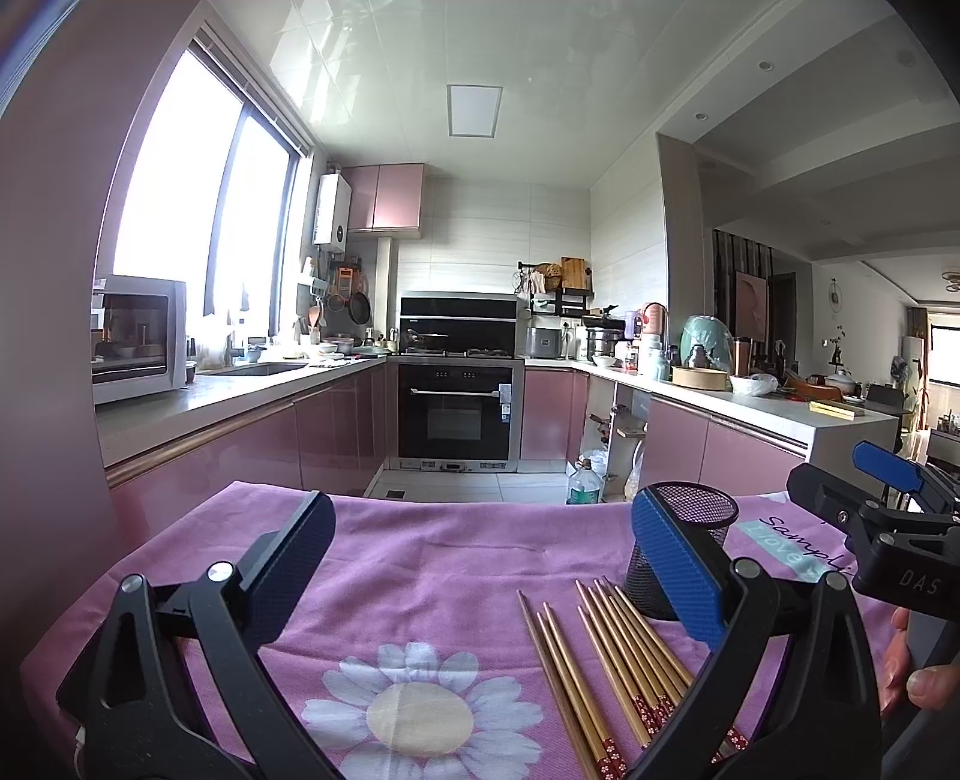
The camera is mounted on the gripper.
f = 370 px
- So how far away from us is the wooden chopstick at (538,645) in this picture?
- 0.215 meters.
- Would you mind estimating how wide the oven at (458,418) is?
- 0.827 meters.
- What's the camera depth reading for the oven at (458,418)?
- 2.422 meters.
